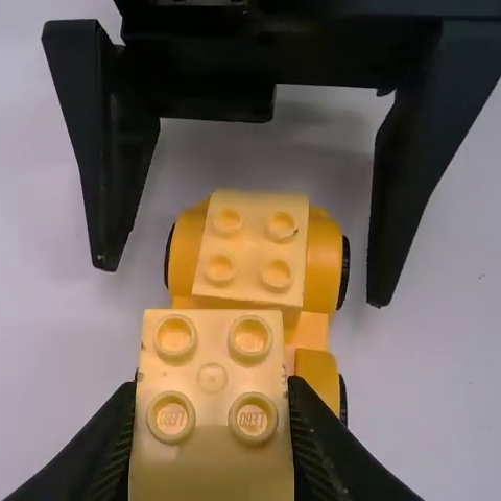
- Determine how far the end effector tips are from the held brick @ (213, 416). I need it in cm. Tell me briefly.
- The held brick @ (213, 416) is 1 cm away.
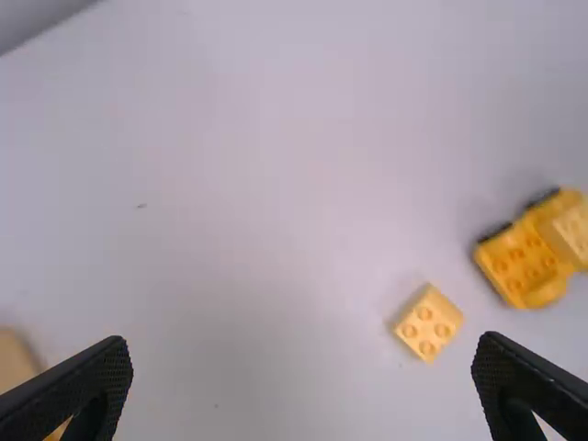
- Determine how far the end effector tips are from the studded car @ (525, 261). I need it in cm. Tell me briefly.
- The studded car @ (525, 261) is 23 cm away.
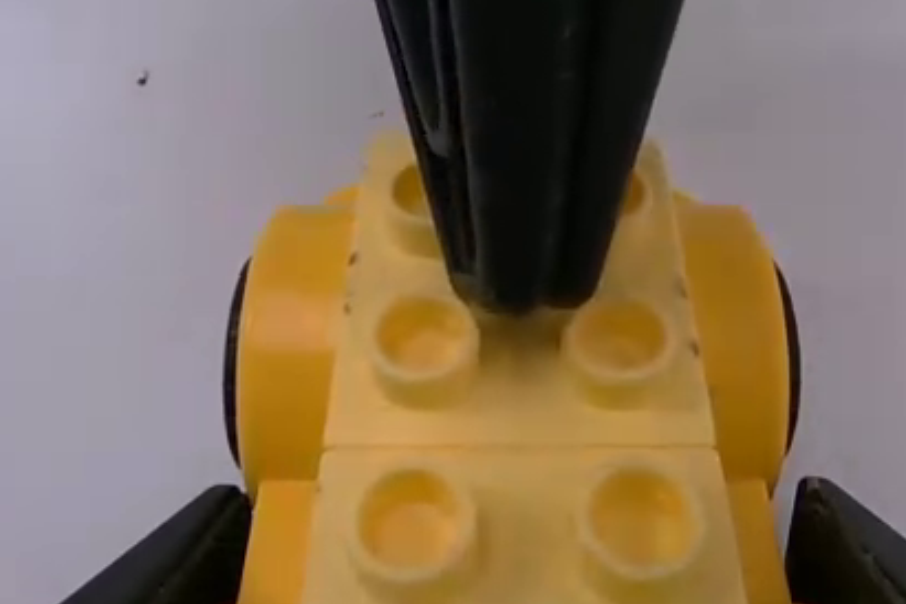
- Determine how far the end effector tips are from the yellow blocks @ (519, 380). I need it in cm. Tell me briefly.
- The yellow blocks @ (519, 380) is 3 cm away.
